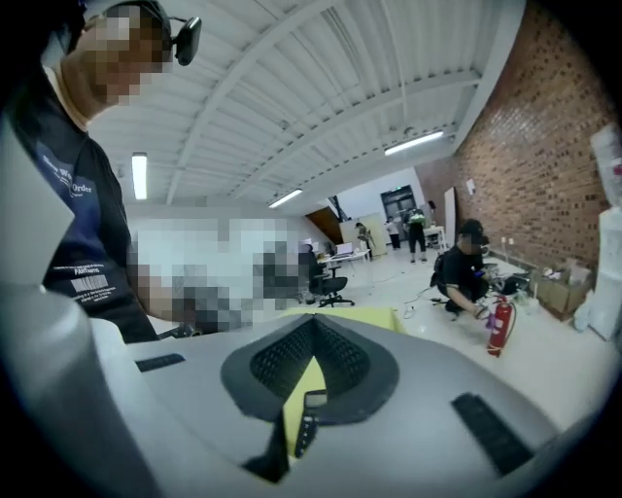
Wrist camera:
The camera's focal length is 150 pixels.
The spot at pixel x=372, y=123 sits 2.1 m from the camera.
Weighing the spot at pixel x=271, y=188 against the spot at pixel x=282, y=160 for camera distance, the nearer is the spot at pixel x=282, y=160.
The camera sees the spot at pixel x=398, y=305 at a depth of 1.8 m.
